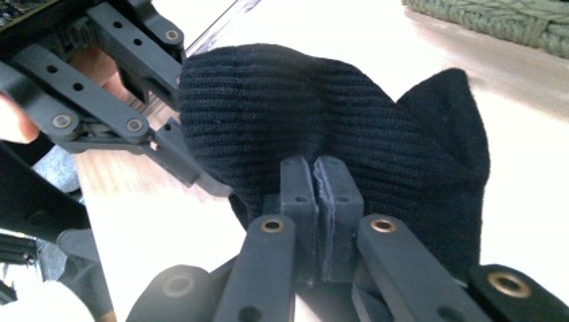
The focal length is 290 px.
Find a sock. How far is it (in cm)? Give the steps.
Position in the image: (277, 103)
Edges: (184, 135), (487, 176)
Size in the image = √((487 - 184)² + (176 - 135)²) = 306 px
True size ≈ 9.8 cm
Distance from the camera = focal length × true size / size in the image = 290 × 9.8 / 306 = 9.3 cm
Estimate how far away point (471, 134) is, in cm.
10.2
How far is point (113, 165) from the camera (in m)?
0.185
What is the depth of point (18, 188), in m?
0.341
